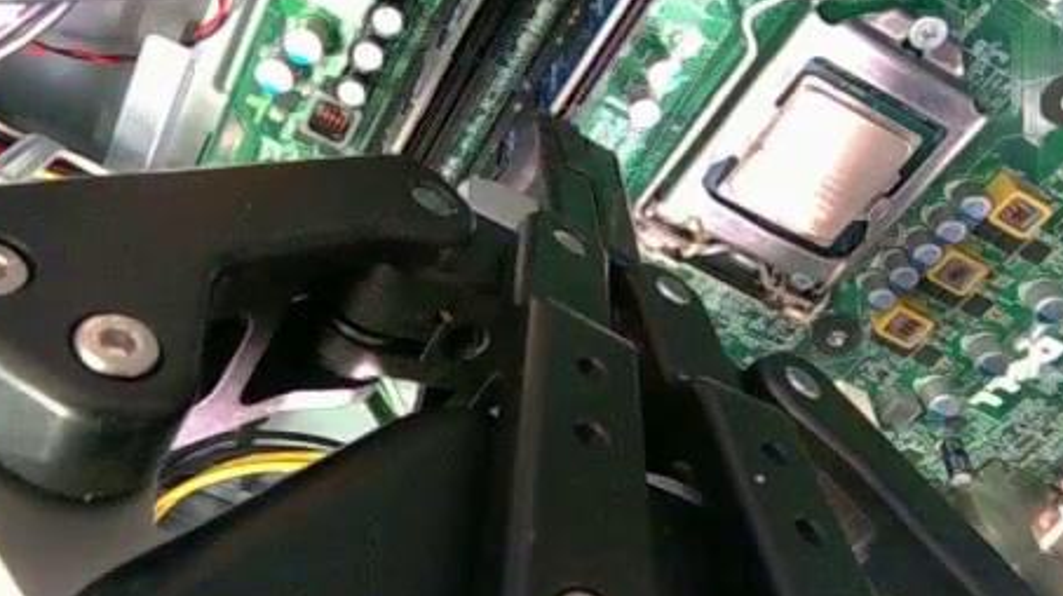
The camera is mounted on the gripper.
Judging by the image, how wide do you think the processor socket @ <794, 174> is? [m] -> A gripper closing on the processor socket @ <794, 174> needs an opening of about 0.065 m.
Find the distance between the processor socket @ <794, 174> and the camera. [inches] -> Looking through the camera, the processor socket @ <794, 174> is about 7.9 in away.
